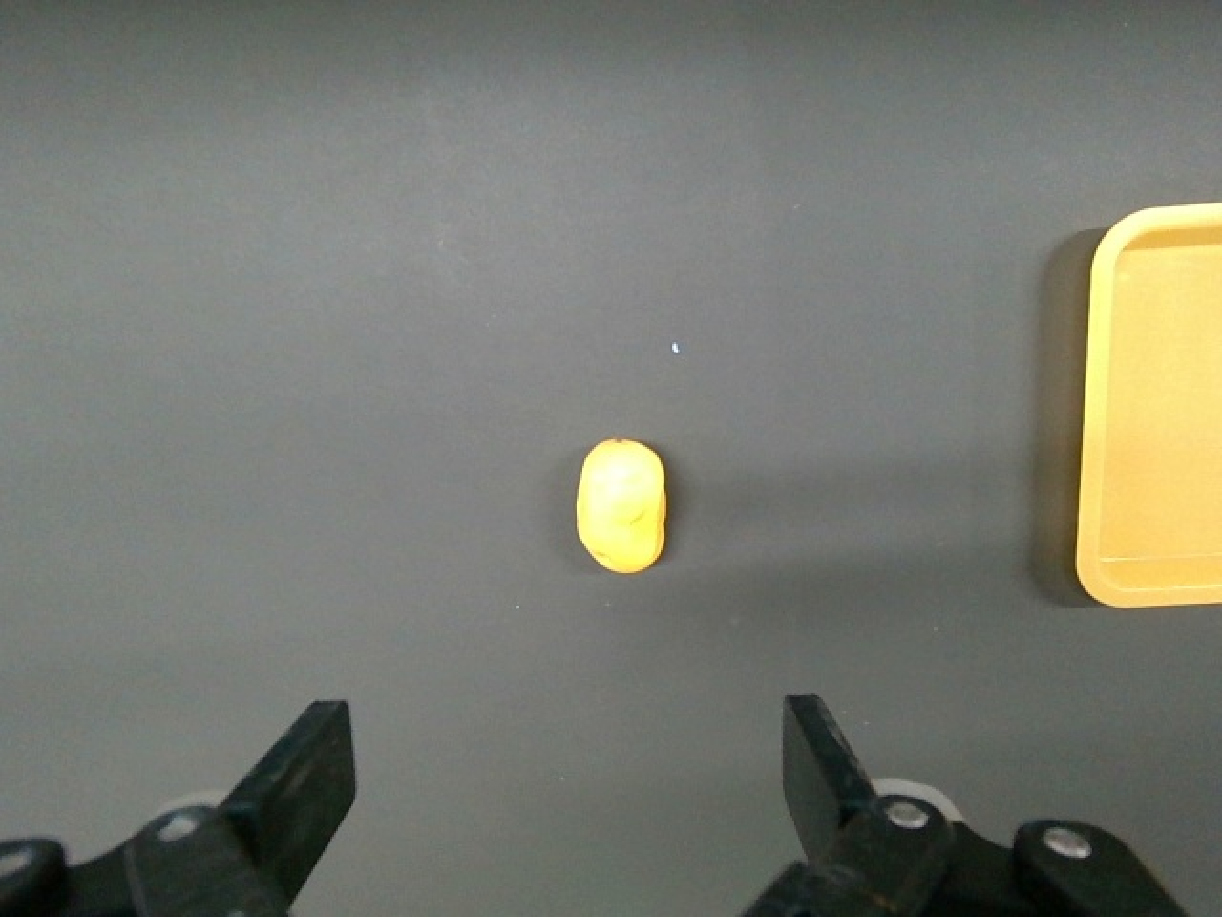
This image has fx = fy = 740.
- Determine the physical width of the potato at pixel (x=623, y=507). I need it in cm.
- Approx. 6.1 cm
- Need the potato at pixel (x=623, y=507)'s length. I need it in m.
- Approx. 0.090 m
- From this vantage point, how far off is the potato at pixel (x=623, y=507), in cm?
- Approx. 47.5 cm
